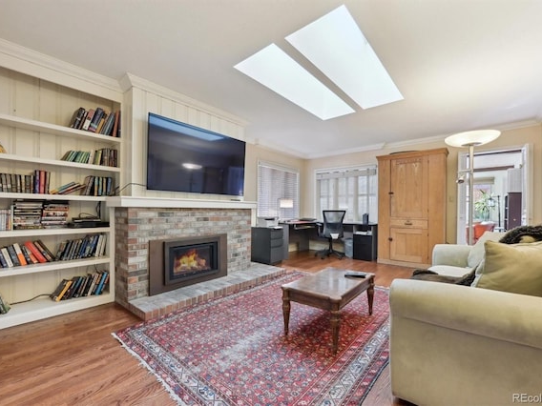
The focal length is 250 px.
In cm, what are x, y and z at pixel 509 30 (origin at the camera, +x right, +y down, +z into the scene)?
(180, -131, 192)

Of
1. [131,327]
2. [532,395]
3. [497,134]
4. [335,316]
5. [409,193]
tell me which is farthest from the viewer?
[409,193]

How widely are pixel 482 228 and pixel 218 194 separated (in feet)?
22.1

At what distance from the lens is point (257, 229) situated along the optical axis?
14.8 feet

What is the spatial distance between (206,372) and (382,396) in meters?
1.03

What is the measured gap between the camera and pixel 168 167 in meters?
2.91

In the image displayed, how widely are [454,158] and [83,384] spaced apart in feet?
18.5

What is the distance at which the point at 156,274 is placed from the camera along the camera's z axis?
275cm

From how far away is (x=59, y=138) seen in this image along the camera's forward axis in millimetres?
2618

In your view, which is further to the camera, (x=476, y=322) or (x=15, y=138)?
(x=15, y=138)

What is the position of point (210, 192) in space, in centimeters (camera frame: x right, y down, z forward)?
(-81, -13, 338)

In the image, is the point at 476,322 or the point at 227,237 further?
the point at 227,237

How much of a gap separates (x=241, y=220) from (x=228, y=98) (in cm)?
172

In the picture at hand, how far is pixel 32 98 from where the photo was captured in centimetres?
246

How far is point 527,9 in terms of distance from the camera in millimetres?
1718

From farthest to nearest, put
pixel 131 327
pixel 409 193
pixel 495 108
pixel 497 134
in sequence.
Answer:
pixel 409 193
pixel 495 108
pixel 497 134
pixel 131 327

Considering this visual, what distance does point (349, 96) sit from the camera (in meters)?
3.09

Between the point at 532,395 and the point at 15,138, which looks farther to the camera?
the point at 15,138

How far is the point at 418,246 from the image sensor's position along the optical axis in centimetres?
440

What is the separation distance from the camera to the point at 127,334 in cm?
203

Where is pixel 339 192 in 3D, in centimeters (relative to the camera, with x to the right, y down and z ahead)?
(160, -26, 595)

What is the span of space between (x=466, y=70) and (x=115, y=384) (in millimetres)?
3792

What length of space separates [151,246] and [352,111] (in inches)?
123
